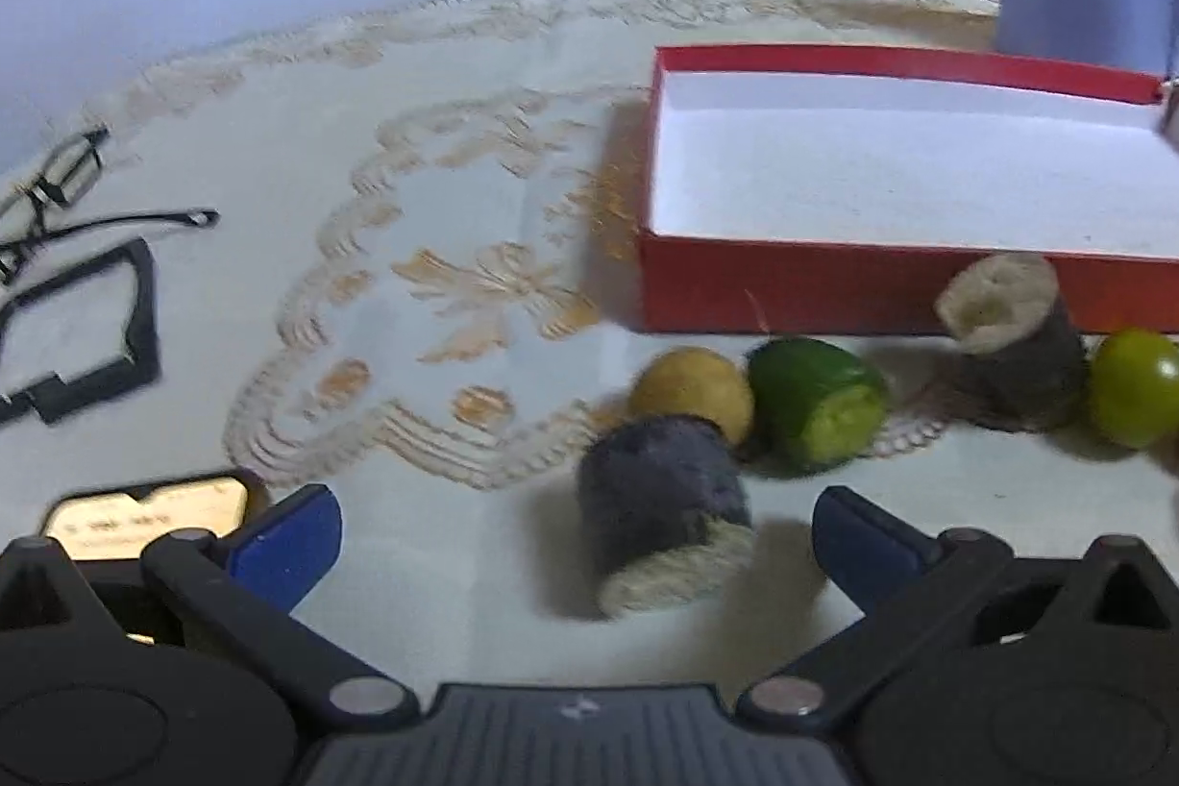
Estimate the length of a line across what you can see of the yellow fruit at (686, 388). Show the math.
Actual size ~ 2.9 cm
Edge pixels: (639, 375), (753, 407)
Size in the image = sqrt((753 - 639)**2 + (407 - 375)**2) = 118 px
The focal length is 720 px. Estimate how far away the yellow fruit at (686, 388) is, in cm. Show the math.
Distance from the camera = focal length * actual size / size in the image = 720 * 2.9 / 118 = 17.7 cm
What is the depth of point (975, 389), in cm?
18.5
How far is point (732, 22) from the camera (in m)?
0.494
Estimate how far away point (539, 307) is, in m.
0.235
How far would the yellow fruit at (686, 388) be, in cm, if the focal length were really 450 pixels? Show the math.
Distance from the camera = focal length * actual size / size in the image = 450 * 2.9 / 118 = 11.1 cm
